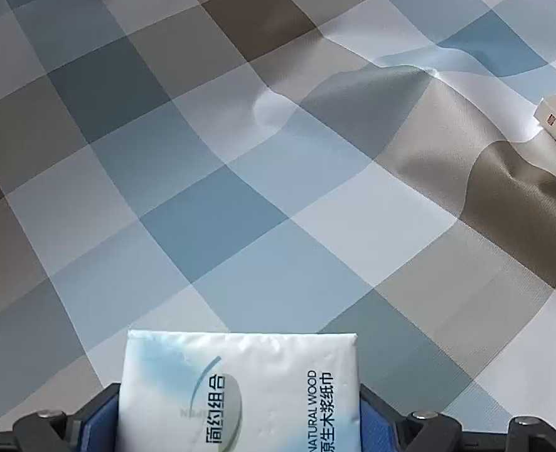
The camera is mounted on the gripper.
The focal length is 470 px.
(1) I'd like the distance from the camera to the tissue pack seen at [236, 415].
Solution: 0.117 m
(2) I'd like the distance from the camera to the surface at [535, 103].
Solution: 0.251 m
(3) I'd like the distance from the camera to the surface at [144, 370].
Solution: 0.123 m
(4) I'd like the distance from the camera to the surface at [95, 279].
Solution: 0.237 m
